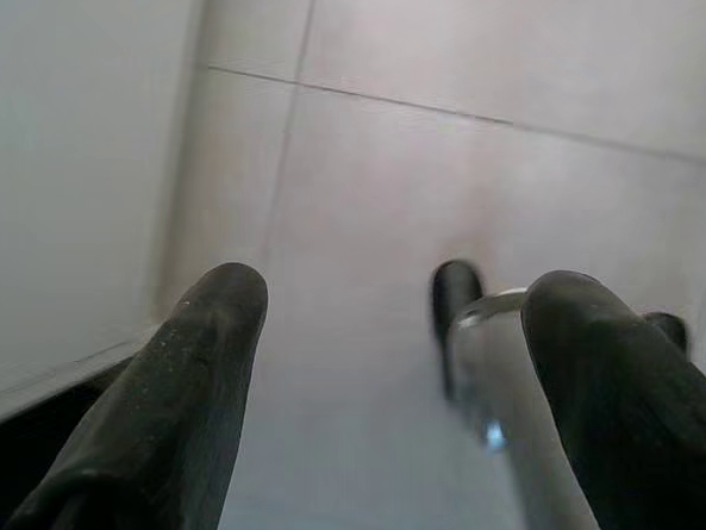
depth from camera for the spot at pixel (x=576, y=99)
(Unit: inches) That's 24.3 in.
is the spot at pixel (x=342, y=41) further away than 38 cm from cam yes
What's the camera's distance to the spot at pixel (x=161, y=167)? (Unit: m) That's 0.579 m.
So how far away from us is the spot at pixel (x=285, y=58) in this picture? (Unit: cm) It's 64.4 cm away.
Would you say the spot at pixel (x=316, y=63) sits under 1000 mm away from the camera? yes
